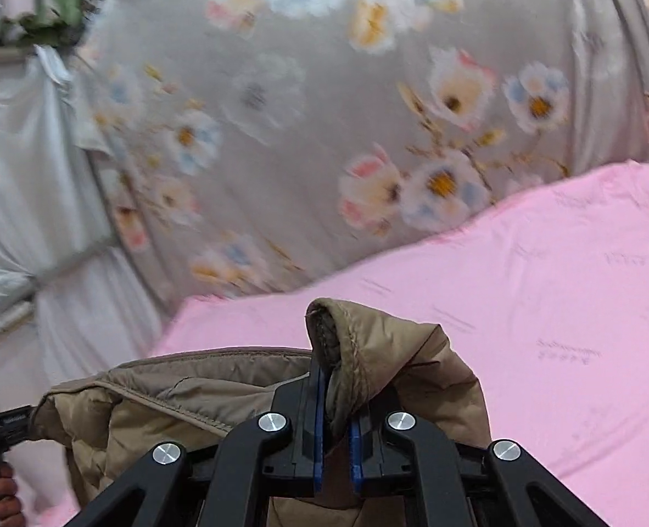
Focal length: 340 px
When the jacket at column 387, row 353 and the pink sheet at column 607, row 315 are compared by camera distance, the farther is the pink sheet.
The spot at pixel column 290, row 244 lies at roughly 910 mm from the camera.
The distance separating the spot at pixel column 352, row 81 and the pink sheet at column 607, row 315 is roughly 638 mm.
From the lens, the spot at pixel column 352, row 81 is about 646 mm away.
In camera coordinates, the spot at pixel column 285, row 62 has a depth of 645 mm.
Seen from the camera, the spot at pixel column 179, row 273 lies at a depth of 1055 mm.
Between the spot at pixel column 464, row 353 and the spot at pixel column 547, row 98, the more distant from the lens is the spot at pixel column 547, row 98.
